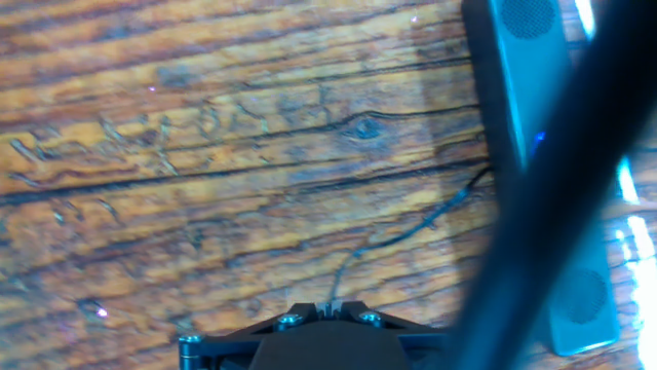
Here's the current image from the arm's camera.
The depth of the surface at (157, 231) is 0.41 meters.
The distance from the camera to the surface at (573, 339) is 0.37 meters.
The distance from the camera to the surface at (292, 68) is 0.42 meters.
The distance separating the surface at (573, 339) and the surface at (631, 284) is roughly 0.11 meters.
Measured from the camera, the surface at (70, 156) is 0.41 meters away.
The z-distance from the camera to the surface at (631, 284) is 0.43 meters.
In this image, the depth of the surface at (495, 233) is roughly 0.42 meters.
